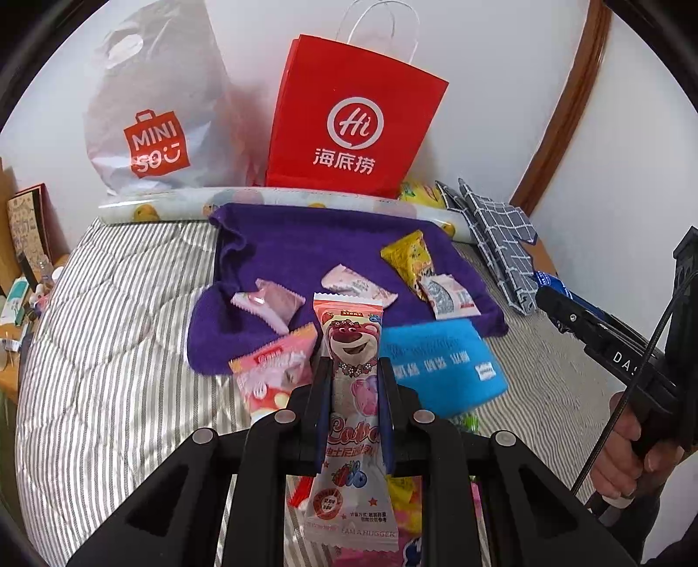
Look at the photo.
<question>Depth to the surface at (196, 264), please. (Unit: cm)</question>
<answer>27.1</answer>
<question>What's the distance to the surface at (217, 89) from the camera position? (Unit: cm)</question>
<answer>22.3</answer>
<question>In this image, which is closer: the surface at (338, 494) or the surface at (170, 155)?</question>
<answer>surface at (338, 494)</answer>
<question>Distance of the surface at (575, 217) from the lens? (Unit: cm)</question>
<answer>51.2</answer>
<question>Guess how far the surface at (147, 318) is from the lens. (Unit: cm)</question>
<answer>20.7</answer>
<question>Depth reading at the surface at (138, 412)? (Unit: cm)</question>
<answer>14.8</answer>
